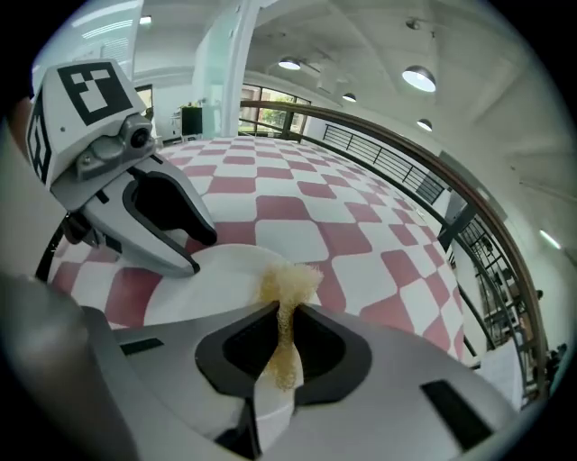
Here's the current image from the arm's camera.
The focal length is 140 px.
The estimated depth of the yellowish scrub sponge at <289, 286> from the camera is 10 cm.
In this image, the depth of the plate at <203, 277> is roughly 11 cm.
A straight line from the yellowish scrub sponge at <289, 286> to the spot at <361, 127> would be 88 cm long.
